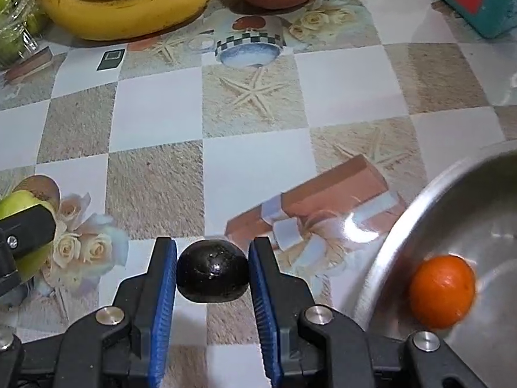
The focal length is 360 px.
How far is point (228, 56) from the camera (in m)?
0.26
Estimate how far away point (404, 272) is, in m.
0.15
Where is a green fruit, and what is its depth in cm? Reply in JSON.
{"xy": [19, 201], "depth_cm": 16.5}
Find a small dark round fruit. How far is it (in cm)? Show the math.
Location: (211, 267)
Edges: (212, 239), (212, 302)
Apparent span = 302 - 239 = 63 px
Real span ≈ 2.2 cm
Distance from the camera = focal length × real span / apparent span = 360 × 2.2 / 63 = 12.6 cm
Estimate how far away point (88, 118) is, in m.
0.27
